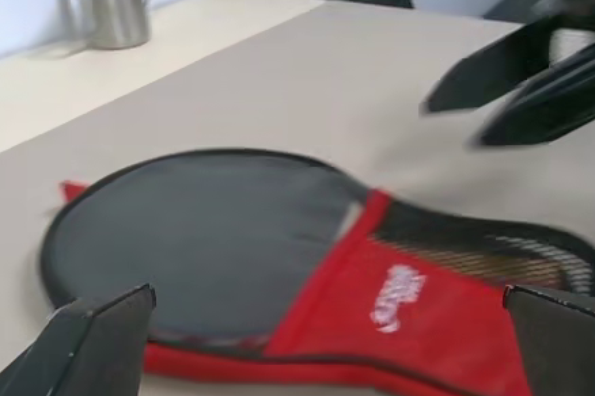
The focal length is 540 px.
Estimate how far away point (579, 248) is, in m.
0.269
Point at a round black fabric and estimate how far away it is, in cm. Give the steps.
Location: (226, 229)
Edges: (44, 245), (332, 245)
Apparent size = 332 - 44 = 288 px
Real size ≈ 15.9 cm
Depth = focal length · real size / apparent size = 540 · 15.9 / 288 = 29.8 cm
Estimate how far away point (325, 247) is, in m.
0.286
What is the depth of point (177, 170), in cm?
36.2
